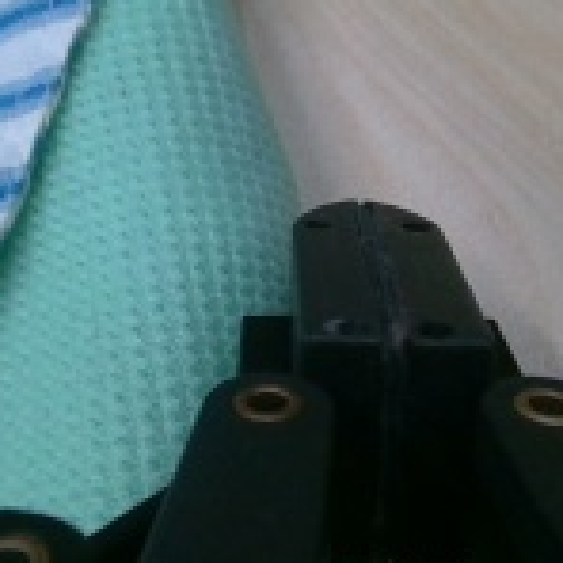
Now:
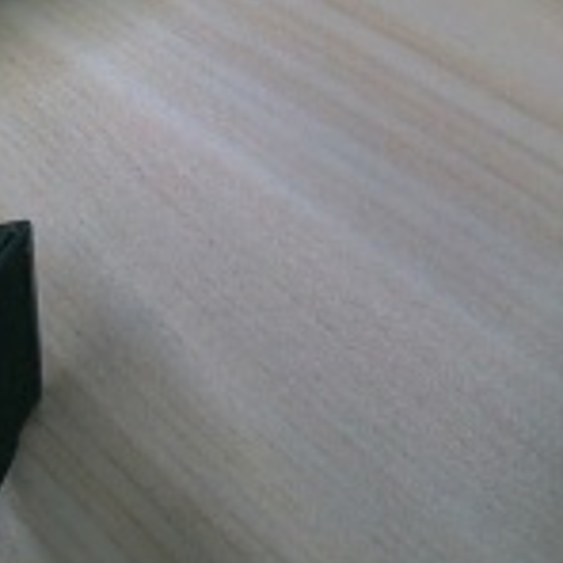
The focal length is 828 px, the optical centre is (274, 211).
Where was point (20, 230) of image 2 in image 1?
on the gripper
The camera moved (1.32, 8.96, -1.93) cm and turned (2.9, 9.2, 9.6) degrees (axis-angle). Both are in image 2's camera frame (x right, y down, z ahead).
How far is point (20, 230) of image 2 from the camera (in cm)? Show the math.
Same point in image 1: it moves with the camera, so can't triangulate
Depth by eye ~ 8.3 cm
